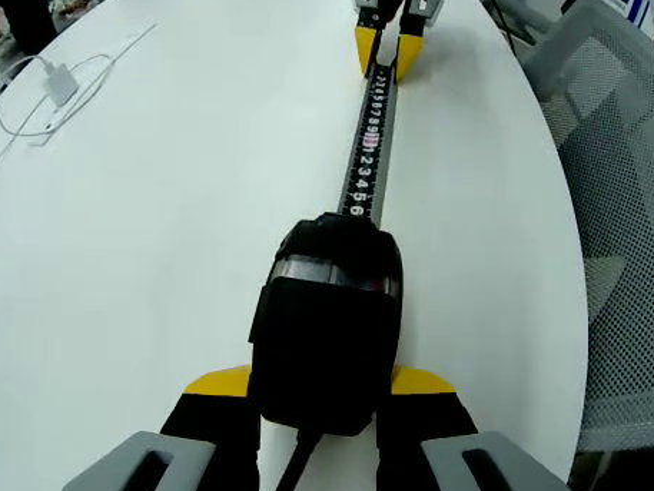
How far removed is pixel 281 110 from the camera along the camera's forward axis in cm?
24.0

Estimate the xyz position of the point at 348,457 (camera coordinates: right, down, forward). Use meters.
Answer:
(0.011, 0.114, 0.134)

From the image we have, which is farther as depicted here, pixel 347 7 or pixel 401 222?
pixel 347 7

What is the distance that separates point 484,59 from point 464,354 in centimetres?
34.1

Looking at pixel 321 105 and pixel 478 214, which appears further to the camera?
pixel 321 105

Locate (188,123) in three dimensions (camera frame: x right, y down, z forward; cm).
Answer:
(-12.7, -10.9, 23.9)

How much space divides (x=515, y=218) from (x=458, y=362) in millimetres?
115

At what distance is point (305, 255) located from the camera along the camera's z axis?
84 millimetres

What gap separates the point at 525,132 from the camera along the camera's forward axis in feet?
0.76

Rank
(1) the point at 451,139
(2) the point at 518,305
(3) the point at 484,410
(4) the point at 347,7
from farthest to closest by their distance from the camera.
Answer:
1. (4) the point at 347,7
2. (1) the point at 451,139
3. (2) the point at 518,305
4. (3) the point at 484,410

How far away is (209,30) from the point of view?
1.082 ft

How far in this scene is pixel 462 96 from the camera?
25.1 cm

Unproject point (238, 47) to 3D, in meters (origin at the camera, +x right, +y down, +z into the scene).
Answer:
(-0.108, -0.235, 0.296)

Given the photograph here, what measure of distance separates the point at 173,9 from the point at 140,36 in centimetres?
11.6

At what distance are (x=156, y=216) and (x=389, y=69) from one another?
24.3 centimetres

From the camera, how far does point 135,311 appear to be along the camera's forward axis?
0.554 ft

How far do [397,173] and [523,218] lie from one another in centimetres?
10.4

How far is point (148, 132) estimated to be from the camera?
23.8cm

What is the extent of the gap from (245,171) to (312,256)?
0.500 feet

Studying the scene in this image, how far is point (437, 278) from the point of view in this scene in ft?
0.58

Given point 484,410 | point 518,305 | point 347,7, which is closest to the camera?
point 484,410

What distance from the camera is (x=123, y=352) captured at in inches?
6.17
